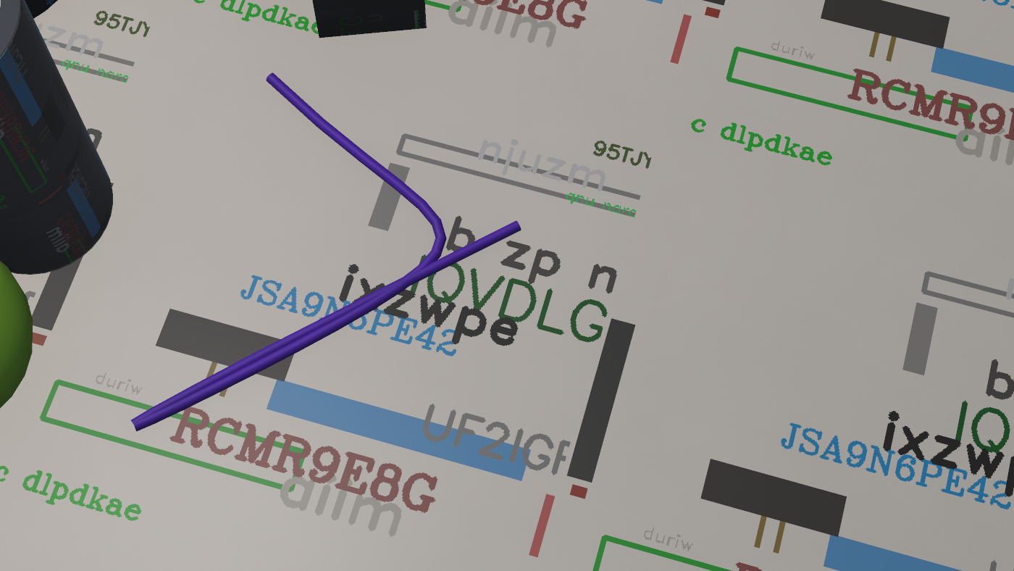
**From this vantage point, how far off is the spot at (67, 74)?**
0.604 meters.

**Estimate the camera's range to the spot at (679, 534).**
0.542 meters.

**Depth of the spot at (27, 104) from the viewer?**
0.485 meters.

**If I'm looking through this camera, how far away is the spot at (360, 298)?**
0.568 meters.

**Estimate the camera's range to the spot at (128, 167).**
0.590 meters.

**If I drew a straight line from the spot at (679, 534) to the spot at (973, 1), how long would it be?**
0.236 meters.

**How far into the scene is the spot at (973, 1), counting from the camera?**
0.620 meters.

**how far away is the spot at (19, 263) from the camera in this shot**
0.560 meters.

